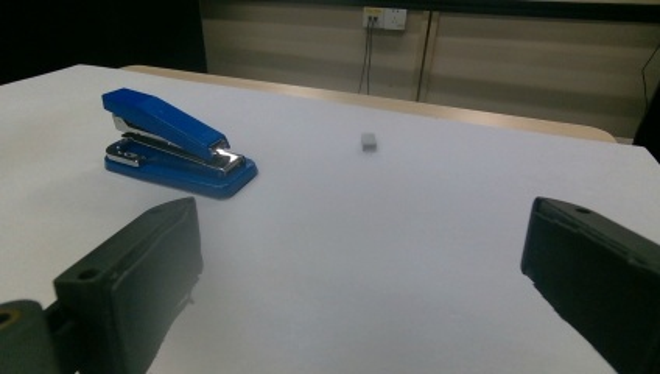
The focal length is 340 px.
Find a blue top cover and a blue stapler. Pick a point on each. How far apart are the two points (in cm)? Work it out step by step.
Blue top cover: at (139, 106), depth ≈ 26.6 cm
Blue stapler: at (170, 151), depth ≈ 27.3 cm
Gap across the image ≈ 4.1 cm
Depth gap = 27.3 - 26.6 = 0.7 cm
Total distance = √(gap across the image² + depth gap²) = √(4.1² + 0.7²) = 4.2 cm
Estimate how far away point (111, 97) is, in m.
0.27
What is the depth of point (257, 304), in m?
0.18
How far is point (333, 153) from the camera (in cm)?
31.8
